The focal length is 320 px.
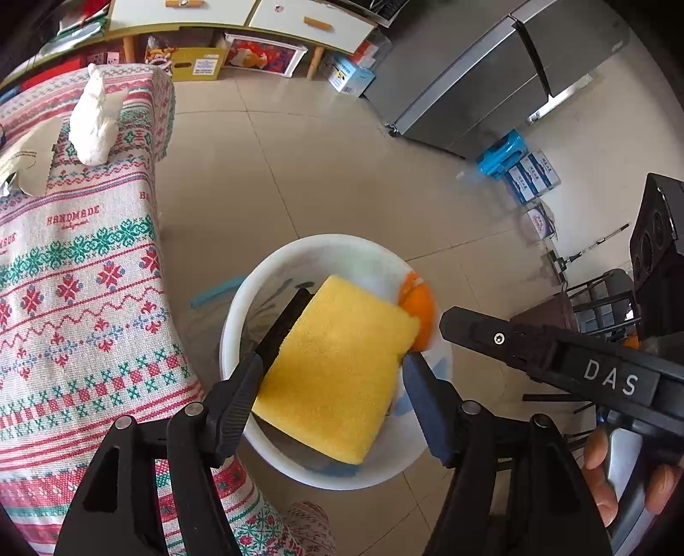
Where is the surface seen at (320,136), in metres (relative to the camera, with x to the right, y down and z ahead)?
(-0.045, -0.501, 0.761)

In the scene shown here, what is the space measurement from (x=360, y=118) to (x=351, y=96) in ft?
0.675

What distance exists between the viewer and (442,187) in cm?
108.2

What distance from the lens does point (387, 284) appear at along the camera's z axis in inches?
9.59

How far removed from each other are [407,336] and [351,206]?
634 millimetres

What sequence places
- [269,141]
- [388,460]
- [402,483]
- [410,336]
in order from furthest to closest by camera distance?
[269,141]
[402,483]
[388,460]
[410,336]

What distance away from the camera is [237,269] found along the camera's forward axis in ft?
1.562

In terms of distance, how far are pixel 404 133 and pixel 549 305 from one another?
3.262ft

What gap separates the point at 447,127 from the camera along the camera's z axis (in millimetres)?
1010

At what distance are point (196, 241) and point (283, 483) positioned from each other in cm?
47.7

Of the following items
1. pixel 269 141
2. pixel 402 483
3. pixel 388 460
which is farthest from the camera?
pixel 269 141

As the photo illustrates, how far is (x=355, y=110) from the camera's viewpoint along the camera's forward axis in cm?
97.0

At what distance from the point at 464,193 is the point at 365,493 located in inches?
54.12

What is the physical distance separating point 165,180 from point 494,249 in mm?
1392

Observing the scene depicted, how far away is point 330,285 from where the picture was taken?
123mm

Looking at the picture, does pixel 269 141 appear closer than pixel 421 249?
Yes

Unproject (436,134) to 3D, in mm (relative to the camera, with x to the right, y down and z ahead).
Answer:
(495, -750, 1048)

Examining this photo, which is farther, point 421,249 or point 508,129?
point 508,129

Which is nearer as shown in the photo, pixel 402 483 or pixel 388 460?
pixel 388 460

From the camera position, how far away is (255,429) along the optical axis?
12.7 centimetres

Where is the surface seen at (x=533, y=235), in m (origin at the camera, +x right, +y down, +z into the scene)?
(1.908, -0.512, 1.952)

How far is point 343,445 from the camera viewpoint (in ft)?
0.305

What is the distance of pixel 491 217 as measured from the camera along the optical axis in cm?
133.3
